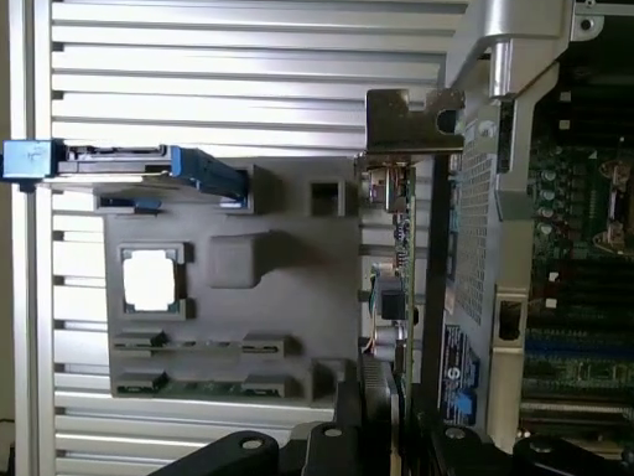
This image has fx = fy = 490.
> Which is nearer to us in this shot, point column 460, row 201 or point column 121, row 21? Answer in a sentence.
Point column 460, row 201 is closer.
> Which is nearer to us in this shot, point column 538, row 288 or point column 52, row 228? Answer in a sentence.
Point column 538, row 288 is closer.
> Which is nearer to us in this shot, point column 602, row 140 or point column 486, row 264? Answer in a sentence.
Point column 486, row 264 is closer.
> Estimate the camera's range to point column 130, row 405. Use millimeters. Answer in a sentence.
It's roughly 438mm from the lens.
